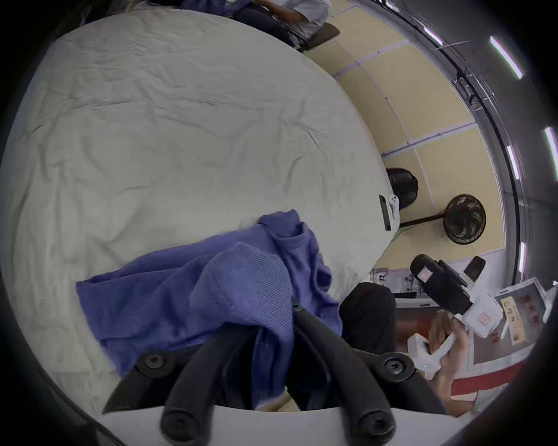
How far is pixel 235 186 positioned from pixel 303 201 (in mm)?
130

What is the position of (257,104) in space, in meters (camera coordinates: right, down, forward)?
(-0.044, -0.237, 0.272)

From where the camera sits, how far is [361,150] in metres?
0.61

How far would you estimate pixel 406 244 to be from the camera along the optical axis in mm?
1152

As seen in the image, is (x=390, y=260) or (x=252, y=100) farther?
(x=390, y=260)

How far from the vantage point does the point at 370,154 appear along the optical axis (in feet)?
2.32

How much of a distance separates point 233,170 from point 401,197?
1.15 meters

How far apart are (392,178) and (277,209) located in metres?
1.06

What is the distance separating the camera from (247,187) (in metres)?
0.23

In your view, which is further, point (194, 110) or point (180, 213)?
point (194, 110)

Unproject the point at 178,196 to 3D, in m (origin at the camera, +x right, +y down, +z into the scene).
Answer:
(-0.115, -0.031, 0.165)

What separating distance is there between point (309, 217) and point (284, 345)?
247 millimetres

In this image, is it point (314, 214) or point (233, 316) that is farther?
point (314, 214)

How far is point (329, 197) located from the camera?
353 millimetres

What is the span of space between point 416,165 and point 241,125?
53.16 inches

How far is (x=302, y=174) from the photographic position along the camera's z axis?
1.016 feet

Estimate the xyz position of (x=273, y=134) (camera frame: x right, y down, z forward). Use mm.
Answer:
(-11, -168, 282)

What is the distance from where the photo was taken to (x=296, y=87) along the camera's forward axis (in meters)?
0.40

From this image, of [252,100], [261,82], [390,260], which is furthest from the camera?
[390,260]

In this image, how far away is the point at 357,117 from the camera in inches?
30.81

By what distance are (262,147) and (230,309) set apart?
0.842 feet

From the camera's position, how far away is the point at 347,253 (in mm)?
358

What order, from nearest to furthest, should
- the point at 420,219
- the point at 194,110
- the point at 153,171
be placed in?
1. the point at 153,171
2. the point at 194,110
3. the point at 420,219
